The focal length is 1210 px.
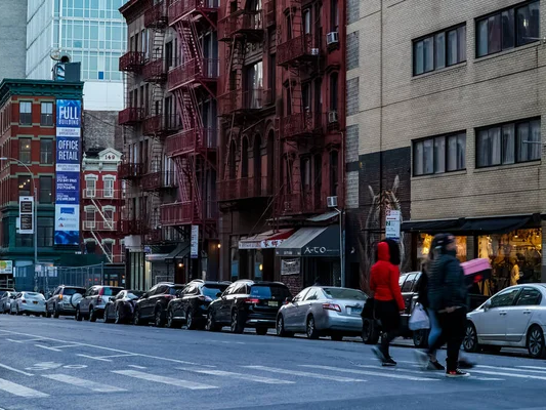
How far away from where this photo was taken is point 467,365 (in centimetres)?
1719

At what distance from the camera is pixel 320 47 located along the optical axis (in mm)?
47040

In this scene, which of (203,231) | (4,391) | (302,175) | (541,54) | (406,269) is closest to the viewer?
(4,391)

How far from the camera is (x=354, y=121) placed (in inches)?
1764

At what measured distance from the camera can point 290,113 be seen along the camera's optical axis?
49.0m

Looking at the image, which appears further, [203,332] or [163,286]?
[163,286]

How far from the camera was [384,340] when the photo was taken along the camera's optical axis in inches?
723

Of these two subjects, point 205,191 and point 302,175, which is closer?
point 302,175

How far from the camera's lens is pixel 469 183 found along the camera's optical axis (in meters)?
37.6

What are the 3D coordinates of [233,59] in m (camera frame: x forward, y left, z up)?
(55.05, 1.82, 6.61)

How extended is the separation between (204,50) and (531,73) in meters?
27.9

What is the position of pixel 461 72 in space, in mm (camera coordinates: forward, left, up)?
(38153, -5955, 4192)

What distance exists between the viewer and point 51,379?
17.2 meters

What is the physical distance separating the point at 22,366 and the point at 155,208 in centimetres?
4851

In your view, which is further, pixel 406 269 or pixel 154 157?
pixel 154 157

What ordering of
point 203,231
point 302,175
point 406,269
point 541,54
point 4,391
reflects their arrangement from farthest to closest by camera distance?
point 203,231
point 302,175
point 406,269
point 541,54
point 4,391

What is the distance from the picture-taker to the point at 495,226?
3481 cm

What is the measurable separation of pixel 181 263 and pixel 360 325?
3412 cm

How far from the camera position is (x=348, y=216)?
45233 mm

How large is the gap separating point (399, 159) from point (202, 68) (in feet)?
59.7

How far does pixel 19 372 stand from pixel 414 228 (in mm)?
21879

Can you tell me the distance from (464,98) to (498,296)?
13820 millimetres

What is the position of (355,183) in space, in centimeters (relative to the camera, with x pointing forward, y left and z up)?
(4470, -307, 78)
